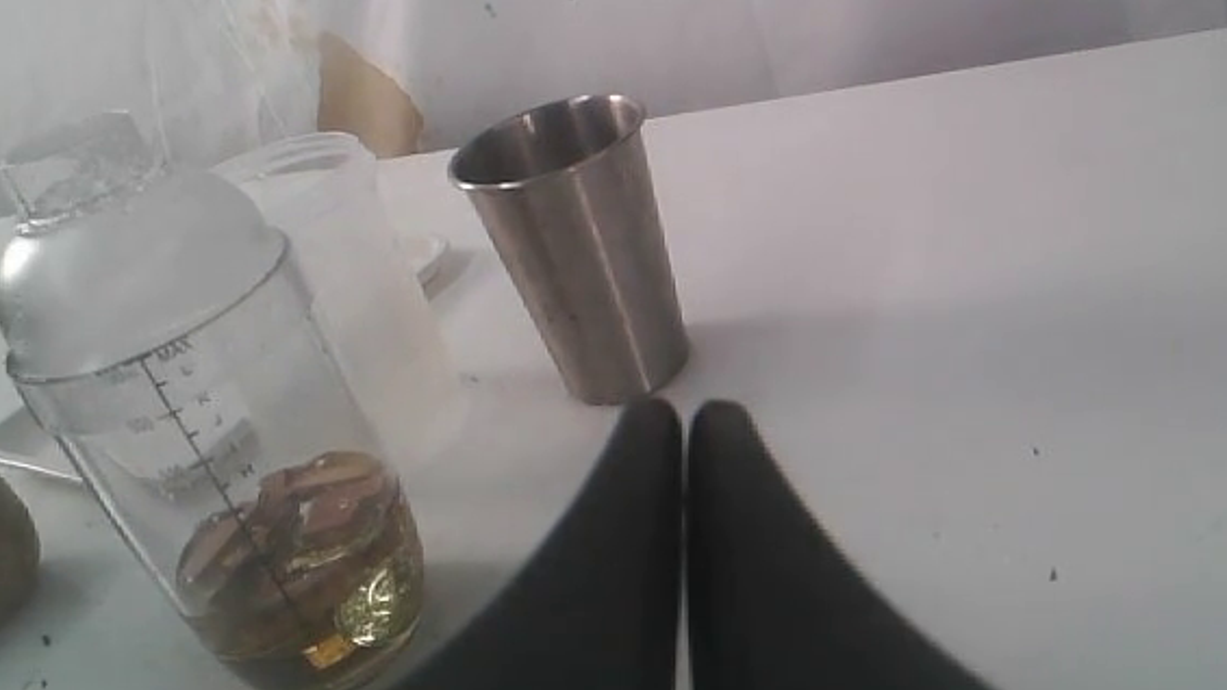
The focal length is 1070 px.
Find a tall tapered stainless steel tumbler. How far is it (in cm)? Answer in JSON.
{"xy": [557, 181], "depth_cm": 41.4}
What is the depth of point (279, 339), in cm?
33.2
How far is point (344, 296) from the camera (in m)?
0.439
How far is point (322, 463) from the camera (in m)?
0.349
